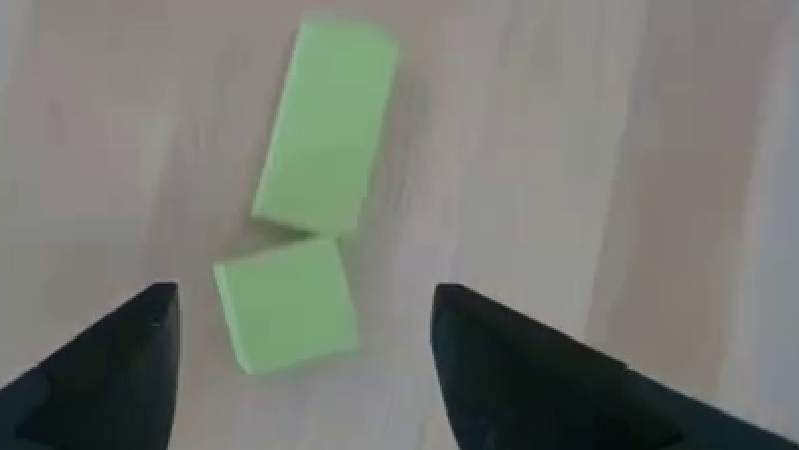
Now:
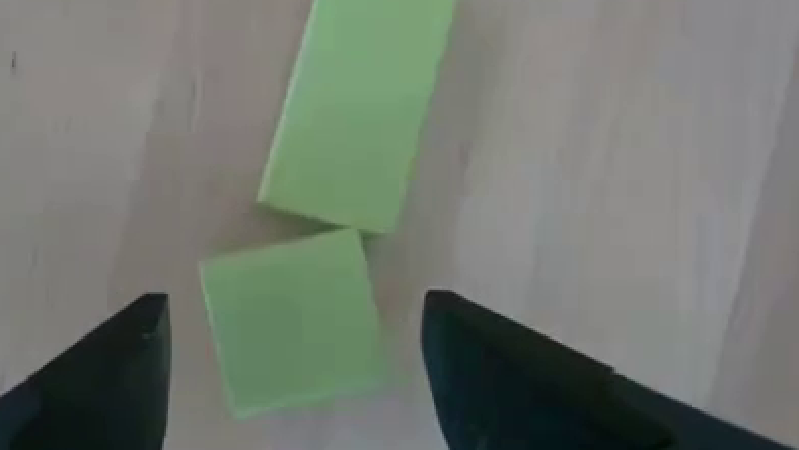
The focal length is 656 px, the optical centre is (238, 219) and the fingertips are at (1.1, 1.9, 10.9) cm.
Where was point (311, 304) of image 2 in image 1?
[302, 290]
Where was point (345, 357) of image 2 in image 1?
[329, 329]
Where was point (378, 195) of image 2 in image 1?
[342, 205]
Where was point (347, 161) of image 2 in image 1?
[320, 182]
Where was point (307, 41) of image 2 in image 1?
[286, 95]
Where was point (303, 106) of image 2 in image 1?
[287, 143]
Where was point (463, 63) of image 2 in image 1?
[400, 110]
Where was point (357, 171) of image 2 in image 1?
[328, 189]
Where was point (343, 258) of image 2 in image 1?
[324, 257]
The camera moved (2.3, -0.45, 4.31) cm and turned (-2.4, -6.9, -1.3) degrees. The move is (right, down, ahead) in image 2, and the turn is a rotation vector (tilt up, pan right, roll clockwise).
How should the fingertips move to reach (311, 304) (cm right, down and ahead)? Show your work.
Same point in image 1: (302, 290)
Lens distortion: small
Without the rotation = (302, 290) rotated by (2.4, 6.9, 1.3) degrees = (381, 266)
Parallax in x = 381 - 311 = 70 px
Pixels from centre = 381 - 238 = 143 px
Depth = (focal length * move right - pixels from centre * move ahead) / parallax = (656 * 2.3 - 143 * 4.31) / 70 = (1508.8 - 616.33) / 70 = 892.47 / 70 = 12.7 cm
Right of the camera = (x - centre x) * depth / focal length = (311 - 238) * 12.7 / 656 = 1.4 cm
Down from the camera = (y - centre y) * depth / focal length = (304 - 219) * 12.7 / 656 = 1.6 cm
From the fingertips = (right, down, depth) - fingertips = (1.4, 1.6, 12.7) - (1.1, 1.9, 10.9) = (0.3, -0.3, 1.8) cm
Between the fingers? no
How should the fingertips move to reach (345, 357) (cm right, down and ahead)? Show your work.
Same point in image 1: (329, 329)
Lens distortion: small
Without the rotation = (329, 329) rotated by (2.4, 6.9, 1.3) degrees = (408, 306)
Parallax in x = 408 - 345 = 63 px
Pixels from centre = 408 - 238 = 170 px
Depth = (focal length * move right - pixels from centre * move ahead) / parallax = (656 * 2.3 - 170 * 4.31) / 63 = (1508.8 - 732.7) / 63 = 776.1 / 63 = 12.3 cm
Right of the camera = (x - centre x) * depth / focal length = (345 - 238) * 12.3 / 656 = 2.0 cm
Down from the camera = (y - centre y) * depth / focal length = (357 - 219) * 12.3 / 656 = 2.6 cm
From the fingertips = (right, down, depth) - fingertips = (2.0, 2.6, 12.3) - (1.1, 1.9, 10.9) = (0.9, 0.7, 1.4) cm
Between the fingers? maybe
